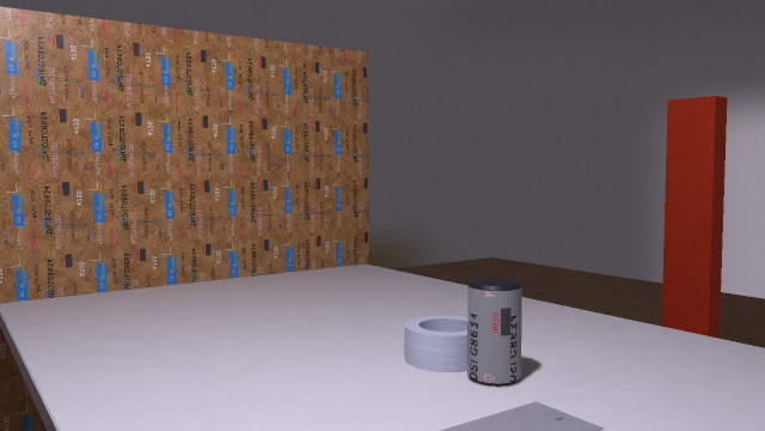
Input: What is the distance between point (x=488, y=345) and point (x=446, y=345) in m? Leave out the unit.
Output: 0.07
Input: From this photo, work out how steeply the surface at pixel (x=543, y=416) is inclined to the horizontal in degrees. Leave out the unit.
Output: 0
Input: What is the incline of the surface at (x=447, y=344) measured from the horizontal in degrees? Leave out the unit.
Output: 90
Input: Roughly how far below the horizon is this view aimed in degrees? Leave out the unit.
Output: 4
